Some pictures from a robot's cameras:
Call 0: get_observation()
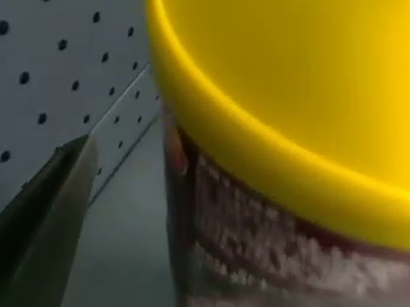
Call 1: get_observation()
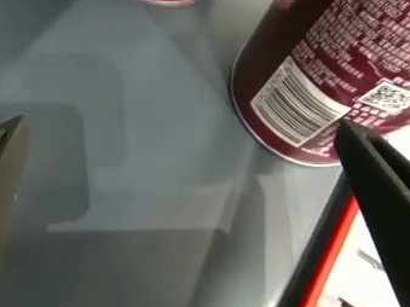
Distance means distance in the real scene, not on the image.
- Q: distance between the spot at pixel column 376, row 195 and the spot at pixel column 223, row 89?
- approximately 7.6cm
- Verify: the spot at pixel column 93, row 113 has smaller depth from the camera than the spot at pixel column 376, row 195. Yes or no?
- no
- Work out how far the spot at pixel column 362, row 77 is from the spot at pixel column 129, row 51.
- approximately 9.0cm
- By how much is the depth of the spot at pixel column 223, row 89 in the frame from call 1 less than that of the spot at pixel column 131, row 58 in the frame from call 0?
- 10.4cm
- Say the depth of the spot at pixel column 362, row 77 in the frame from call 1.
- approximately 11.4cm
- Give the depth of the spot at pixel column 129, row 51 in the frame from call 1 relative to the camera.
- approximately 16.0cm
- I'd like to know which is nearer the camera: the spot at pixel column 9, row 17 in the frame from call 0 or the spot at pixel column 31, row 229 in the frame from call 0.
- the spot at pixel column 31, row 229 in the frame from call 0
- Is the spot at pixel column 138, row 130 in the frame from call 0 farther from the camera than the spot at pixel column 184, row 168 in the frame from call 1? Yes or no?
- yes
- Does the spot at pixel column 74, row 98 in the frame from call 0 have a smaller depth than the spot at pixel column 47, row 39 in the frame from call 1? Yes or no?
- no
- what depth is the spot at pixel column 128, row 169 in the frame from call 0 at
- approximately 29.2cm
